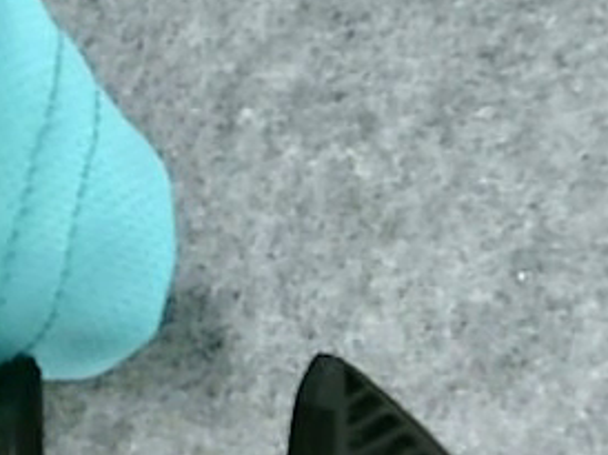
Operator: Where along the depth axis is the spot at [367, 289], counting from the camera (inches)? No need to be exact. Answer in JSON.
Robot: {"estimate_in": 6}
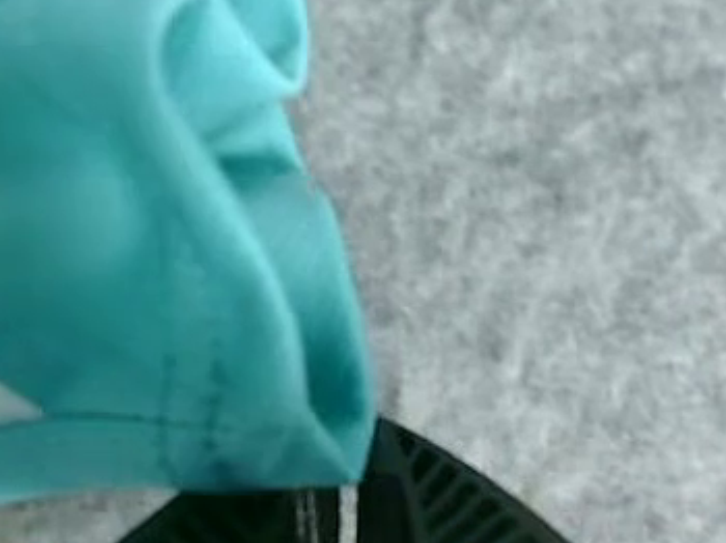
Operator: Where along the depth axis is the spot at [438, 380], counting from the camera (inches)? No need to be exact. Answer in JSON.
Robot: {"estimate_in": 5}
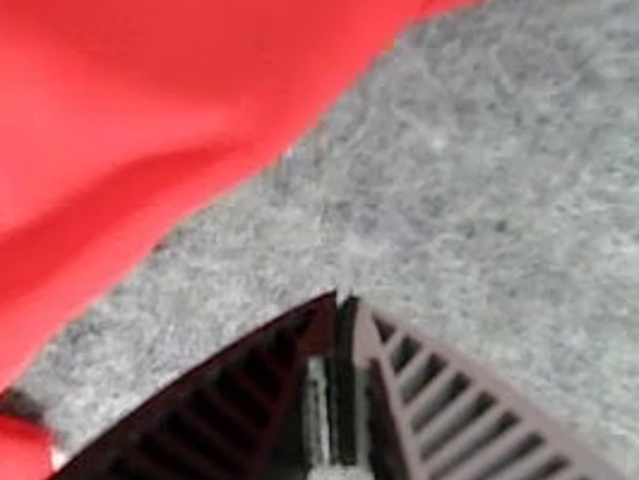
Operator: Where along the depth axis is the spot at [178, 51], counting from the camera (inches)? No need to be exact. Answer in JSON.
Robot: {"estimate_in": 5}
